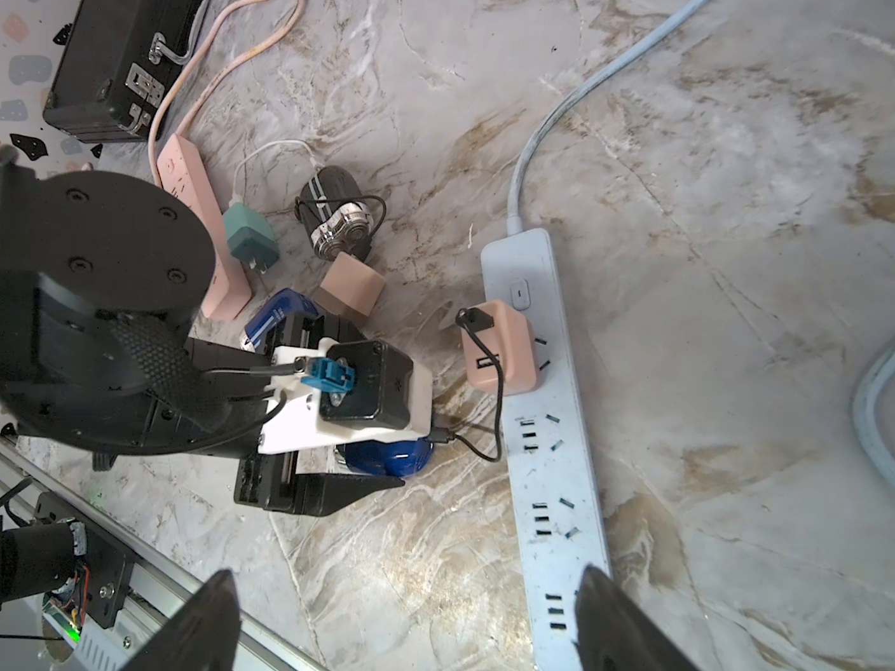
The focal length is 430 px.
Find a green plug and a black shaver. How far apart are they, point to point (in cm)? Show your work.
Green plug: at (250, 237), depth: about 37.7 cm
Black shaver: at (335, 218), depth: about 33.6 cm
Offset across the image: about 8.1 cm
Depth offset = 37.7 - 33.6 = 4.1 cm
Distance = sqrt(offset across the image^2 + depth offset^2) = sqrt(8.1^2 + 4.1^2) = 9.1 cm
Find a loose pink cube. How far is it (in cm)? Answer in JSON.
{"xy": [351, 286], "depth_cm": 32.5}
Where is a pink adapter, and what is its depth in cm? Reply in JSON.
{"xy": [517, 361], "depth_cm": 21.3}
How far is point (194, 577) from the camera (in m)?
0.385
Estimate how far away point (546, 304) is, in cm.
25.0
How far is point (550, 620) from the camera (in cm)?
22.0
